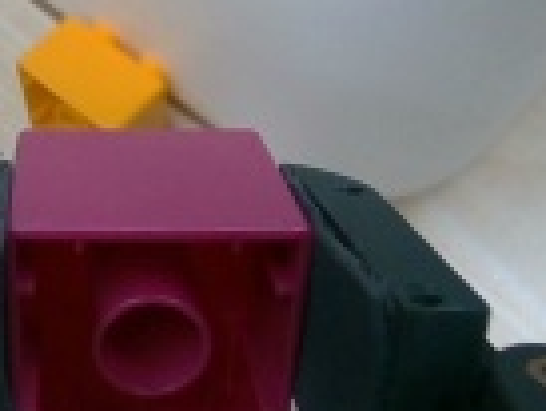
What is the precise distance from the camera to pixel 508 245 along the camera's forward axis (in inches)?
8.96

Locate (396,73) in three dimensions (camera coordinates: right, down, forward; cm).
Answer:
(2.1, -2.4, 16.2)

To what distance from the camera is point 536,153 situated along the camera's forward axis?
0.787ft

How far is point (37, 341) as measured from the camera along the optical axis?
8.9 centimetres

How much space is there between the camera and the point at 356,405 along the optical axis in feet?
0.27

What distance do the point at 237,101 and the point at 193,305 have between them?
115 millimetres

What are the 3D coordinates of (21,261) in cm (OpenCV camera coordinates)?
(-2.5, 0.6, 8.5)

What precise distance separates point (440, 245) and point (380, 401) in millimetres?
150

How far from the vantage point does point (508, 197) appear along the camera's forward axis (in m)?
0.23

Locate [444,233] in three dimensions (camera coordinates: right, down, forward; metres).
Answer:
(0.040, 0.007, 0.227)

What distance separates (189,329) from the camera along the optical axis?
9.3cm

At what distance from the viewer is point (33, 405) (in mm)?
90

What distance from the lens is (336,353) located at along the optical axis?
8.6 cm

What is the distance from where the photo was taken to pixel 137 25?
20.2 cm
